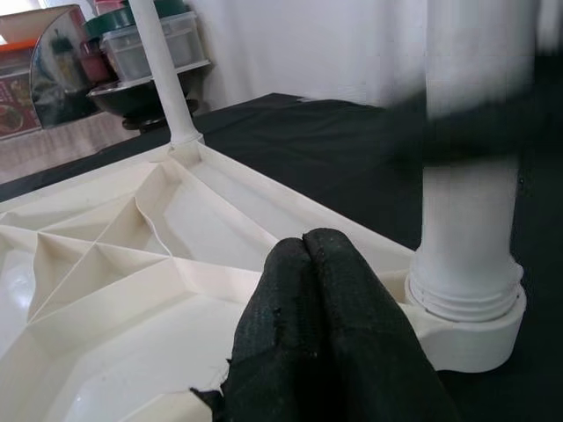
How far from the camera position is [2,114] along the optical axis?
1096 mm

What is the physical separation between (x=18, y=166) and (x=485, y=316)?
1354 millimetres

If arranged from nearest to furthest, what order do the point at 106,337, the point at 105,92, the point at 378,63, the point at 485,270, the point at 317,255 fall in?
1. the point at 317,255
2. the point at 485,270
3. the point at 106,337
4. the point at 378,63
5. the point at 105,92

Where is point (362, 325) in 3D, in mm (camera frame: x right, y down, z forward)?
(13, 19, 60)

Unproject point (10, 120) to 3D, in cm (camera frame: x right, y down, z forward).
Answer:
(-85.2, -28.2, 110.8)

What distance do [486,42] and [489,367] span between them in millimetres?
165

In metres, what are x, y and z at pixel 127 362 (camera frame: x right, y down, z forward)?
(-0.099, 0.096, 0.226)

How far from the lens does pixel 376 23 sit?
62.9 centimetres

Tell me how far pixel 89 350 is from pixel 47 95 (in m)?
1.170

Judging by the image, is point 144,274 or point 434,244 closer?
point 434,244

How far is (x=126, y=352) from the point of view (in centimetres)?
23.2

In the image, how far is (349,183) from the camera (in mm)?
427

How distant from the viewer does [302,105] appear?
0.845 meters

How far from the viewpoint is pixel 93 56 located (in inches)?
45.45

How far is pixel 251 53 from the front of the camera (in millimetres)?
975

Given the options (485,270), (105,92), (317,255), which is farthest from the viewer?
(105,92)

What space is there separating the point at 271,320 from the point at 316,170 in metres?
0.429

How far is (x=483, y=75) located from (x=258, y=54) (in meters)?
0.903

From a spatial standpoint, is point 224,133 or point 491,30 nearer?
point 491,30

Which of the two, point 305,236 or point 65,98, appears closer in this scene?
point 305,236

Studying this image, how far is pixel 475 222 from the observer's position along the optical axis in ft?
0.549

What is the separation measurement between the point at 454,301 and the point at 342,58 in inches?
25.71

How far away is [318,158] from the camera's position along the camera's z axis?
52.2 centimetres
